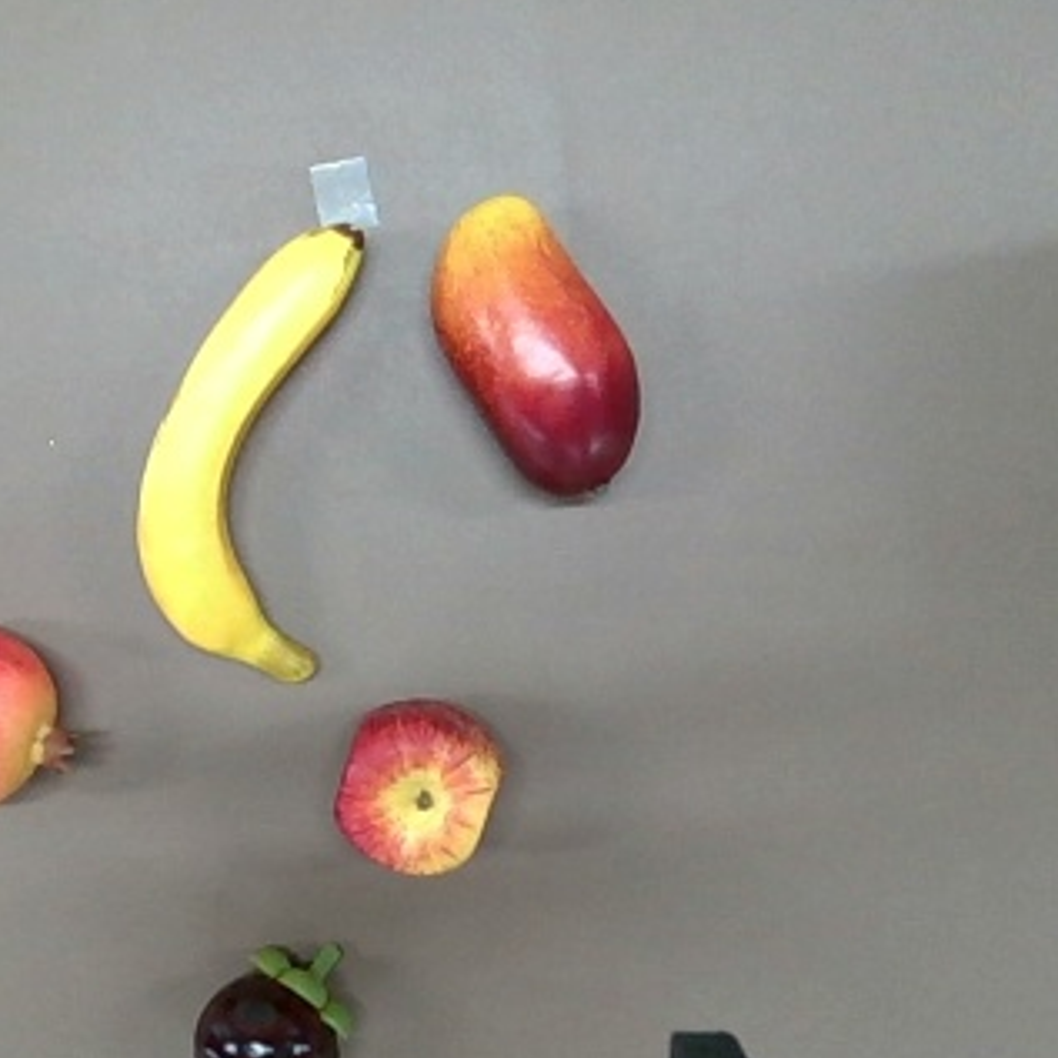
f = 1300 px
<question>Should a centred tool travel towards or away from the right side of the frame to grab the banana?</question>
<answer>Away from.</answer>
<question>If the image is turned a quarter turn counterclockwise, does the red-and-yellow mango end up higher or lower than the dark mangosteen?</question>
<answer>Higher.</answer>
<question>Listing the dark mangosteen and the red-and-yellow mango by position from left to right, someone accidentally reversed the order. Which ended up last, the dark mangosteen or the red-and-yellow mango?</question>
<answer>The dark mangosteen.</answer>
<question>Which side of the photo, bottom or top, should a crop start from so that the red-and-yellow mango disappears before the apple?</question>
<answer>Top.</answer>
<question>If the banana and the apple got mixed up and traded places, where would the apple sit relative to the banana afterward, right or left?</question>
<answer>Left.</answer>
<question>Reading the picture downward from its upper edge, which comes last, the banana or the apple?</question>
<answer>The apple.</answer>
